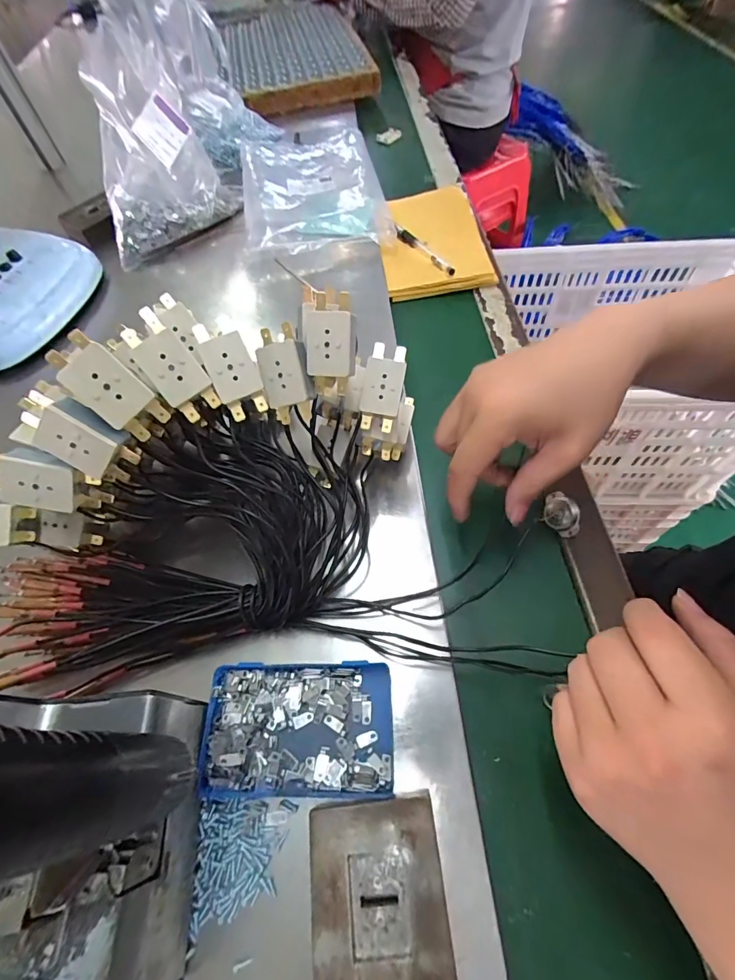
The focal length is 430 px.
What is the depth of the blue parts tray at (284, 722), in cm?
26.1
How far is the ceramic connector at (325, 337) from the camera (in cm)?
25.9
